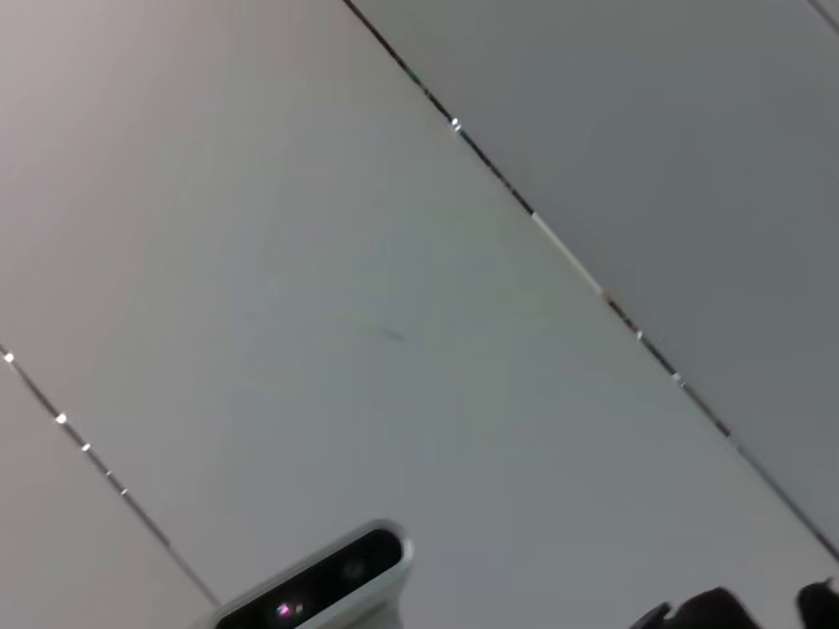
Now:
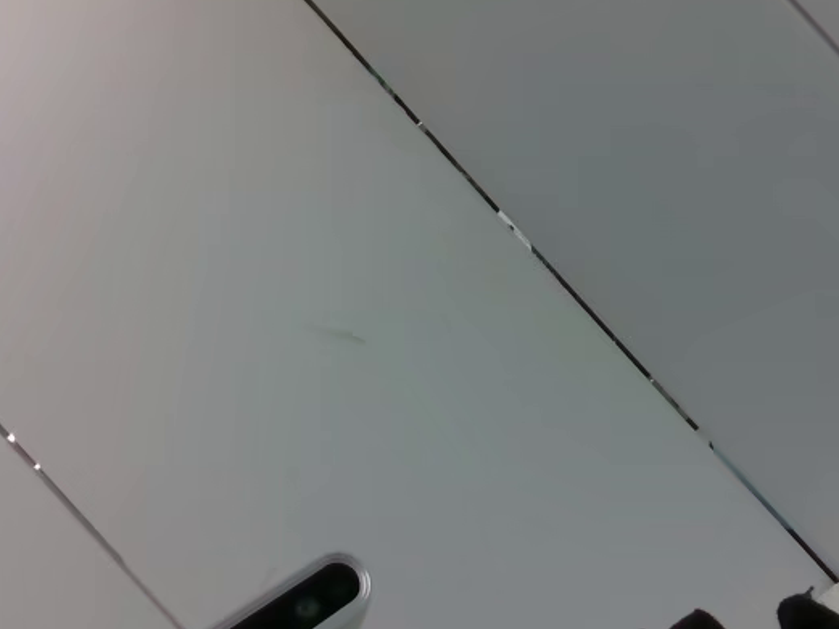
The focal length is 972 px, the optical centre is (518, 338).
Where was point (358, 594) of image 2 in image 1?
[401, 559]
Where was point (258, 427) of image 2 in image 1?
[297, 418]
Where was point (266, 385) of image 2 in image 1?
[306, 378]
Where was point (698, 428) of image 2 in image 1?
[729, 434]
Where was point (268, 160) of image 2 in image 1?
[312, 161]
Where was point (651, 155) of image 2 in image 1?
[684, 159]
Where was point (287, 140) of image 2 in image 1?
[330, 142]
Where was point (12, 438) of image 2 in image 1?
[61, 419]
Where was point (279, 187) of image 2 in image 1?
[322, 187]
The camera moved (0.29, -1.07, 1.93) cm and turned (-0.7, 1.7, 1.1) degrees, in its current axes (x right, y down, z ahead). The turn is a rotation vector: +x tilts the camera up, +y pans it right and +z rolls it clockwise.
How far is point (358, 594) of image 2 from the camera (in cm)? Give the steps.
Match in image 1: (401, 559)
Lens distortion: small
With the camera's turn undone = (401, 559) rotated by (0.7, -1.7, -1.1) degrees = (376, 550)
Shift in y = 550 − 594 = -44 px
Pixels from centre = 550 − 338 = 212 px
Depth = (focal length × move down − pixels from centre × move ahead) / shift = (972 × (-1.07) − 212 × 1.93) / (-44) = (-1040.04 − 409.16) / (-44) = -1449.2 / (-44) = 32.9 cm
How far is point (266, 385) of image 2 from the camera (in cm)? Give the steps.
Match in image 1: (306, 378)
Lens distortion: small
With the camera's turn undone = (306, 378) rotated by (0.7, -1.7, -1.1) degrees = (276, 371)
Shift in y = 371 − 385 = -14 px
Pixels from centre = 371 − 338 = 33 px
Depth = (focal length × move down − pixels from centre × move ahead) / shift = (972 × (-1.07) − 33 × 1.93) / (-14) = (-1040.04 − 63.69) / (-14) = -1103.73 / (-14) = 78.8 cm
